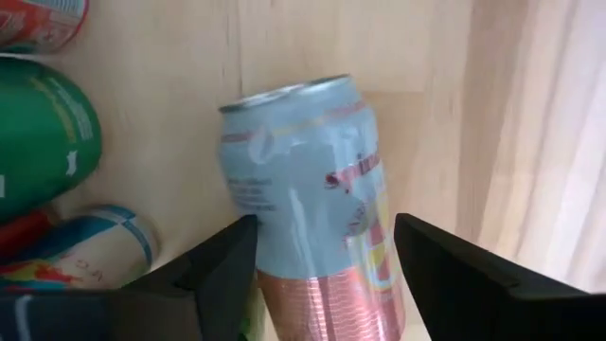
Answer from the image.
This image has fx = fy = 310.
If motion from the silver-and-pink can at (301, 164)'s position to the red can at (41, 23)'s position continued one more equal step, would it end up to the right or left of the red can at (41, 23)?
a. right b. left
b. left
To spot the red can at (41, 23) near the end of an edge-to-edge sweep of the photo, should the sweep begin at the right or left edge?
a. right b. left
a. right
